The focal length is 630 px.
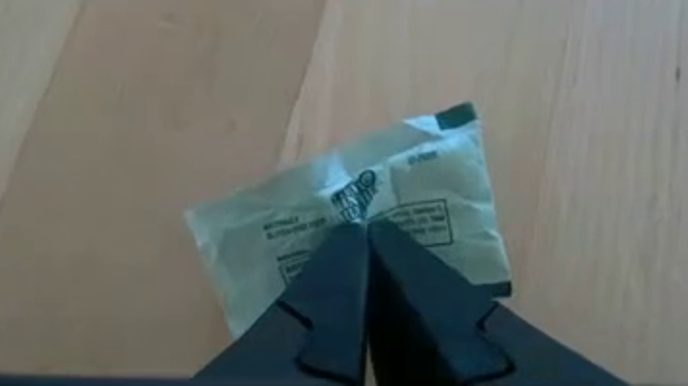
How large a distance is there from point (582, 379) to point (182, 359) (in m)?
0.058

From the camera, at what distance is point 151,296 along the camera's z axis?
97 mm

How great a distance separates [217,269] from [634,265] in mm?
65

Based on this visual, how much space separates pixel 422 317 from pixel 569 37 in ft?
0.204

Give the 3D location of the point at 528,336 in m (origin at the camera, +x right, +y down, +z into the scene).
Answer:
(0.019, 0.015, 0.070)

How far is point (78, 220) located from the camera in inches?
3.86

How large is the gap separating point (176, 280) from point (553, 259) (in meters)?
0.059

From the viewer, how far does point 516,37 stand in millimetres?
109

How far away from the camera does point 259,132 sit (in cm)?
10.3

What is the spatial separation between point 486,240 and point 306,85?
0.038m

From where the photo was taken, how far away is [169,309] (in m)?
0.097

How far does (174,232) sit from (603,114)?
0.073 metres

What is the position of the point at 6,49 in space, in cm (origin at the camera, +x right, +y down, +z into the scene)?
(-5.9, -2.5, 10.3)

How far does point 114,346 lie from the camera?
0.095 metres

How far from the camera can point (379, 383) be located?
0.093 m

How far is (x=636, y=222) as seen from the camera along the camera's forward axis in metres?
0.104

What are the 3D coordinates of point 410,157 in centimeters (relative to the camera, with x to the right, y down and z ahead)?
(1.1, -0.6, 10.3)

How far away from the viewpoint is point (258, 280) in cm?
9.9
